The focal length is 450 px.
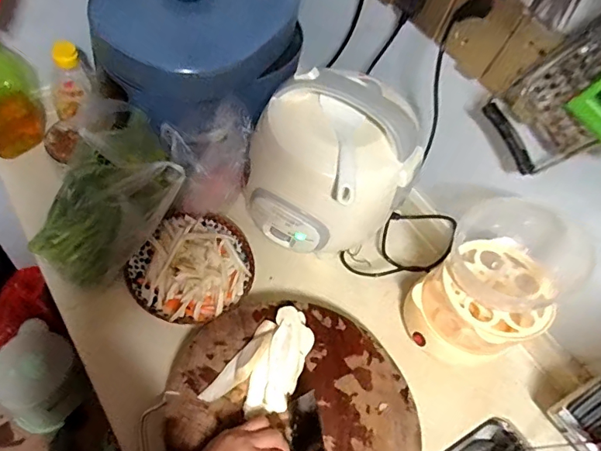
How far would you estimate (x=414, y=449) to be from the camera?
570 millimetres

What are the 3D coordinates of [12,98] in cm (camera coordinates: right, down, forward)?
(-47.7, -21.4, 70.6)

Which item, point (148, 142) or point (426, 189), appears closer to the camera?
point (148, 142)

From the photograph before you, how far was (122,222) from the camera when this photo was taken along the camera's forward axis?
582 mm

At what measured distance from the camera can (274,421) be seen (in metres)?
0.547

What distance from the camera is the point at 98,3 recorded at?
25.00 inches

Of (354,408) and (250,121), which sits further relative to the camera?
(250,121)

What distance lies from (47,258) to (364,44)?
0.588m

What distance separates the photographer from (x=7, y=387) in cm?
106.4

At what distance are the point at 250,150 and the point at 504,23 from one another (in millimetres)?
332

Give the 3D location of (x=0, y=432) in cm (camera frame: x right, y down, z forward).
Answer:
(-90.7, 62.7, 117.1)

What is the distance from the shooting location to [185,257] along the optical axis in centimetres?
62.9

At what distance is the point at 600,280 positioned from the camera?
628 millimetres

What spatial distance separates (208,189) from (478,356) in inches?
17.70

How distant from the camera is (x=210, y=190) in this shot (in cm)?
70.2

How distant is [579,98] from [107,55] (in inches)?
22.15

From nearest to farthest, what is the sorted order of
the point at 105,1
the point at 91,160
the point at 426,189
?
the point at 91,160
the point at 105,1
the point at 426,189

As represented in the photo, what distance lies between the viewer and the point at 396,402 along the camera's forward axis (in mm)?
600

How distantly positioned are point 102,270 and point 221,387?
0.240 metres

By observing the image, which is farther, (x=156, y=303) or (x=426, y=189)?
(x=426, y=189)

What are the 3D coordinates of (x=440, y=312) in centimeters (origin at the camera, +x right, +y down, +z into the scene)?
(18.8, 12.6, 67.4)

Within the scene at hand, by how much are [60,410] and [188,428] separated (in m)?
0.891

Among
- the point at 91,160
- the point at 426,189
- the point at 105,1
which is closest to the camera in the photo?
the point at 91,160
